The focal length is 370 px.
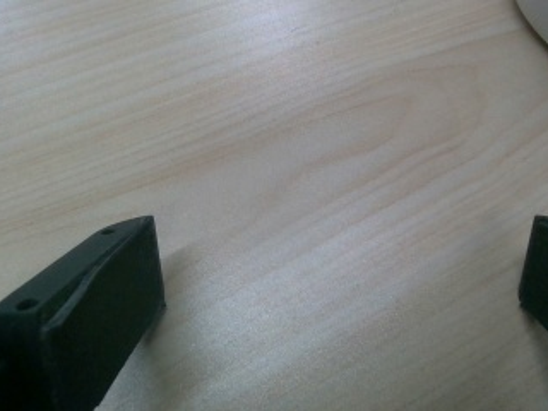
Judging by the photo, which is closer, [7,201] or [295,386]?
[295,386]

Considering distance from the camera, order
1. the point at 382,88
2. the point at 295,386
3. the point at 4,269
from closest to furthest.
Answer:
the point at 295,386, the point at 4,269, the point at 382,88

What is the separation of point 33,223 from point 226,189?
0.060 meters

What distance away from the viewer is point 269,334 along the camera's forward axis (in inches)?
3.90

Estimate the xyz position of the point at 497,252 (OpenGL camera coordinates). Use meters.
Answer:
(0.066, -0.014, -0.104)

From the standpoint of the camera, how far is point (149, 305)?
8.3 centimetres

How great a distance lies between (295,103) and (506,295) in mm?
91

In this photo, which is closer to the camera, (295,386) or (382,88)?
(295,386)

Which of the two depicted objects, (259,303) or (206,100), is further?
(206,100)

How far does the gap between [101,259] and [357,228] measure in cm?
7.0

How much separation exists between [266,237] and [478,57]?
0.110 metres

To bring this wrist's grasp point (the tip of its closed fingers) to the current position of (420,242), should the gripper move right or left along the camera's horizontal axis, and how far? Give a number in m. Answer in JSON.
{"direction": "right", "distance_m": 0.025}

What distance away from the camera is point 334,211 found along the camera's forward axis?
4.48 inches

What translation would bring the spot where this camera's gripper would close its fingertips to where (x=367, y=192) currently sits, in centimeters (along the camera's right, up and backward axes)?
(1.1, 1.2, -0.4)

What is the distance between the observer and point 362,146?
124 mm

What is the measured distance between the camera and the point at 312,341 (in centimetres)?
9.7

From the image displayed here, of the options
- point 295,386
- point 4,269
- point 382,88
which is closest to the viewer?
point 295,386

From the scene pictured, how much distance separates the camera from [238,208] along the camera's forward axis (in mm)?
117

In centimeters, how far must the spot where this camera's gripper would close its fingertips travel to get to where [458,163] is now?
4.8

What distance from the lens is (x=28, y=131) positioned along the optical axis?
136 mm

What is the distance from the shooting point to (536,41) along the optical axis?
0.461 ft

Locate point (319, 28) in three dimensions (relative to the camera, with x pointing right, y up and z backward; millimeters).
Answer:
(19, 73, -151)

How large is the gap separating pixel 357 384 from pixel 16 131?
13.9 centimetres

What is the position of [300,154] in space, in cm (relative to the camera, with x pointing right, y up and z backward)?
(0.9, 1.7, -12.4)

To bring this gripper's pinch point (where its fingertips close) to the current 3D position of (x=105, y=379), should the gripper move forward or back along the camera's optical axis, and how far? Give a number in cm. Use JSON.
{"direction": "back", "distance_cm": 4.5}

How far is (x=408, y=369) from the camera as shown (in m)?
0.092

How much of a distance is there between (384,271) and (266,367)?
4.1 centimetres
